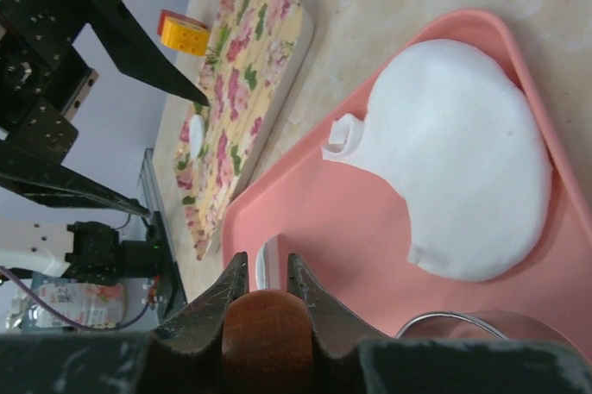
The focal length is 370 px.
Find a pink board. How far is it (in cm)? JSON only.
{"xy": [320, 203], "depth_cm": 27.1}
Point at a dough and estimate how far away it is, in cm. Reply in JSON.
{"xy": [447, 141], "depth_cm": 17.3}
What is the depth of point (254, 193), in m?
0.354
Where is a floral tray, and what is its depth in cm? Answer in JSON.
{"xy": [261, 28], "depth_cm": 37.3}
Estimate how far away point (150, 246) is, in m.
0.612
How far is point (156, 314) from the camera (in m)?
0.619
